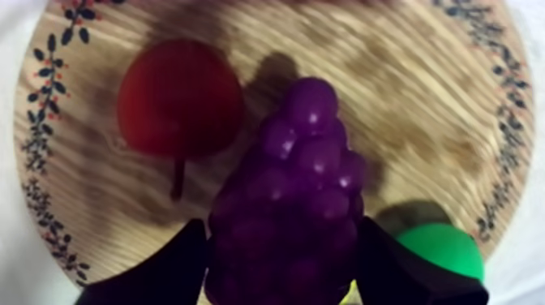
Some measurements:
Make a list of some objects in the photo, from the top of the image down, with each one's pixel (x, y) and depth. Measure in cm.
1. round wooden board: [437, 94]; 14.3 cm
2. red toy cherry: [181, 100]; 10.0 cm
3. green plastic toy: [448, 247]; 13.7 cm

